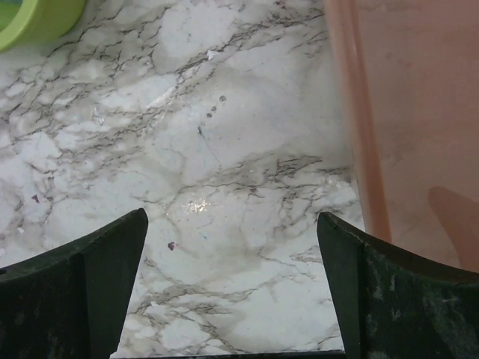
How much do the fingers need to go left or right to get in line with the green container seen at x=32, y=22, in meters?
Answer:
It comes to 0.13 meters to the left.
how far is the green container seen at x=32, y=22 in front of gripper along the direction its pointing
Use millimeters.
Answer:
116 millimeters ahead.
